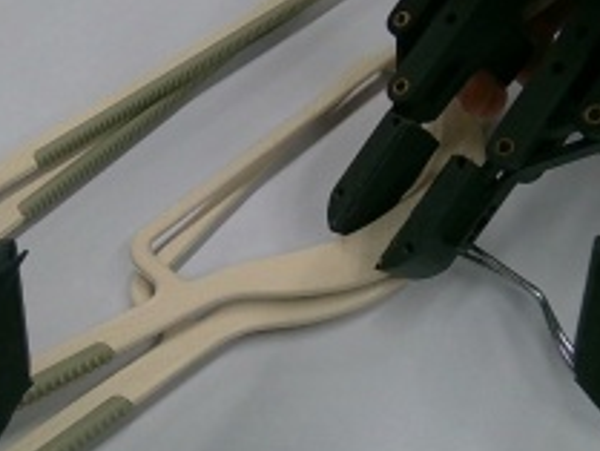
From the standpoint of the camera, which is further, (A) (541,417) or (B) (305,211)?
(B) (305,211)

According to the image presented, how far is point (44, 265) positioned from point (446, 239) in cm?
12.3

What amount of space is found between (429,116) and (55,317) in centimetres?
13.2

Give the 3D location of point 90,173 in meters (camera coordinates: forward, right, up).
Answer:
(0.217, -0.075, 0.019)

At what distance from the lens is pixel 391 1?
0.990 ft

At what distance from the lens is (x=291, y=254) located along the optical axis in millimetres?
200

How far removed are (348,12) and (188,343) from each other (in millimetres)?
183

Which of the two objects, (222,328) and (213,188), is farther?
(213,188)

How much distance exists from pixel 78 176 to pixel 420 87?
0.119 meters

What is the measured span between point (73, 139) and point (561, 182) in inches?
7.01

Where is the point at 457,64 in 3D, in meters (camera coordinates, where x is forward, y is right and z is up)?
(0.195, 0.047, 0.049)

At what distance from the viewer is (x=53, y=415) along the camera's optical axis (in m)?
0.162

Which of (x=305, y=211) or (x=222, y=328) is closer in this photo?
(x=222, y=328)

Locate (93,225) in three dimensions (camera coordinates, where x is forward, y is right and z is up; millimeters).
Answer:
(204, -70, 0)

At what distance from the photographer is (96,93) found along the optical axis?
0.242 m

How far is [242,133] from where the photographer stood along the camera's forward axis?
237 millimetres

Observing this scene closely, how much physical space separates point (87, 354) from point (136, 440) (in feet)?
0.094

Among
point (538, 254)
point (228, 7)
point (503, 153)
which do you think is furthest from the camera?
point (228, 7)

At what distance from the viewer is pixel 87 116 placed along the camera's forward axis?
233 millimetres

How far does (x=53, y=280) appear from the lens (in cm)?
18.9

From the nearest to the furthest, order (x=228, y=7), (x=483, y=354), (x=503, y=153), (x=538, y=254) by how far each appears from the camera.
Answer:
(x=503, y=153) → (x=483, y=354) → (x=538, y=254) → (x=228, y=7)

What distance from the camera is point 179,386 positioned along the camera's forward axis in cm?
17.2

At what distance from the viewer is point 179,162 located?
0.225 meters
